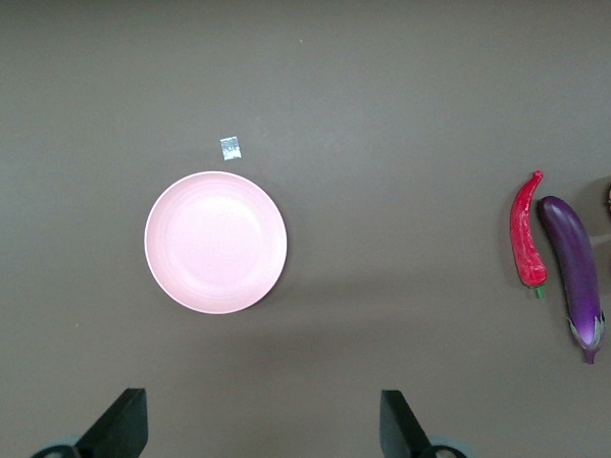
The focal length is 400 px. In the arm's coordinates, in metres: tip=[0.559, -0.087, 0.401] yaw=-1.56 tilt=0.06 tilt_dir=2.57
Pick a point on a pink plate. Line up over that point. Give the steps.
Pink plate: at (215, 239)
Spot straight below the gripper: (292, 253)
Error right in the image ≈ -0.108 m
Error up in the image ≈ 0.022 m
Image right, in the arm's axes = (cos(yaw), sin(yaw)) = (cos(-1.56), sin(-1.56)) = (0.011, -1.000)
Image up, in the arm's axes = (-sin(yaw), cos(yaw)) = (1.000, 0.011)
Move = error right × image right + error up × image up = -0.108 × (0.011, -1.000) + 0.022 × (1.000, 0.011) = (0.021, 0.108) m
Target = tip + move = (0.559, -0.087) + (0.021, 0.108) = (0.580, 0.021) m
Distance to move = √(0.021² + 0.108²) = 0.110 m
Lined up before moving (within 0.02 m)? 0.110 ≥ 0.02, so no
